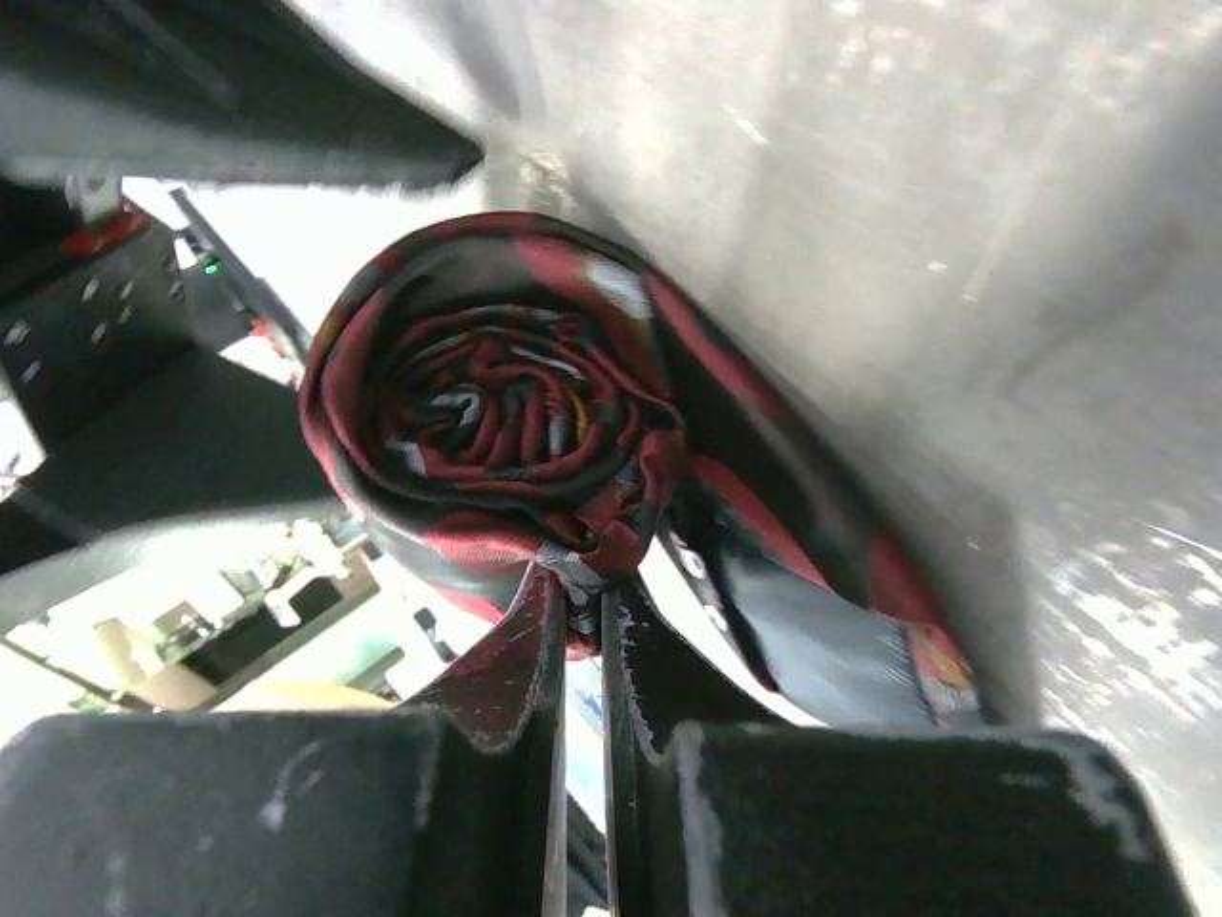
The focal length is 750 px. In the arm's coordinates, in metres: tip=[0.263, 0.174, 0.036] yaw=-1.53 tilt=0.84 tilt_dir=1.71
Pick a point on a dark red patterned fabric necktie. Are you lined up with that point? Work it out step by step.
Dark red patterned fabric necktie: pixel (520, 396)
Going straight down, the gripper lands at: (693, 485)
Error right in the image ≈ -0.020 m
Error up in the image ≈ 0.034 m
Image right, in the arm's axes = (cos(yaw), sin(yaw)) = (cos(-1.53), sin(-1.53)) = (0.041, -0.999)
Image up, in the arm's axes = (-sin(yaw), cos(yaw)) = (0.999, 0.041)
Move = error right * image right + error up * image up = -0.020 * (0.041, -0.999) + 0.034 * (0.999, 0.041) = (0.033, 0.021) m
New position = tip + move = (0.263, 0.174) + (0.033, 0.021) = (0.296, 0.195) m
Length of the move = sqrt(0.033^2 + 0.021^2) = 0.039 m
Lined up (within 0.02 m)? 0.039 >= 0.02, so no
